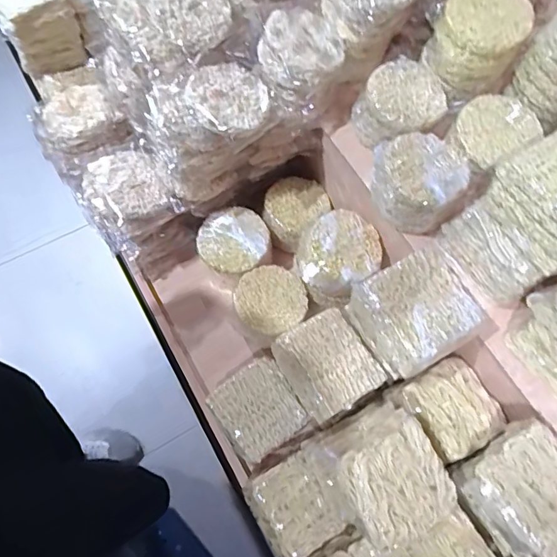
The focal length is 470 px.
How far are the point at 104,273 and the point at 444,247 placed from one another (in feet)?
3.977

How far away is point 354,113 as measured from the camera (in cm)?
69.7

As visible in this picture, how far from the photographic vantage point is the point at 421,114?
2.085 feet

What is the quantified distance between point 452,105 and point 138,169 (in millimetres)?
493

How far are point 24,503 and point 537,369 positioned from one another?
69.2 cm

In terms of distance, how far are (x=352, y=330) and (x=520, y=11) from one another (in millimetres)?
482

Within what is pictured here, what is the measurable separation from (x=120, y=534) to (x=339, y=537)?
12.33 inches

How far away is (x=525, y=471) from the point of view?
51.2 cm

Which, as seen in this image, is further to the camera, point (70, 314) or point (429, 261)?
point (70, 314)

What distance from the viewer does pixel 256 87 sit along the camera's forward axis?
65.2cm

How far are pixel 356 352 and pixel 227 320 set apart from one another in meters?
0.259

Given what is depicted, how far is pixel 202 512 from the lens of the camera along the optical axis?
4.106ft

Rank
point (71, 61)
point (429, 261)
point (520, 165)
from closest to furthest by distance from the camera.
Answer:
1. point (520, 165)
2. point (429, 261)
3. point (71, 61)

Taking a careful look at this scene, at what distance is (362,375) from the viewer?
0.608 m

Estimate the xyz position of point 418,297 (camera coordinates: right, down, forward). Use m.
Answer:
(0.169, 0.023, 0.562)

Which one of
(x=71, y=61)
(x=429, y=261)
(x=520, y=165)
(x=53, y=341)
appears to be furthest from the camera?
(x=53, y=341)

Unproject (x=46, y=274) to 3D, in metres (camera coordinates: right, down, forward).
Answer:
(-0.771, -0.013, 1.551)

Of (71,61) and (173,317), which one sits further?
(71,61)

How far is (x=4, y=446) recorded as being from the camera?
0.659 meters

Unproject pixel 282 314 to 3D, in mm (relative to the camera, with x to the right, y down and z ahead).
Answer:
(7, 56, 724)

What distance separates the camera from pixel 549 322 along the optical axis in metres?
0.516

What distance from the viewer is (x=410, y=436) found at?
1.707ft
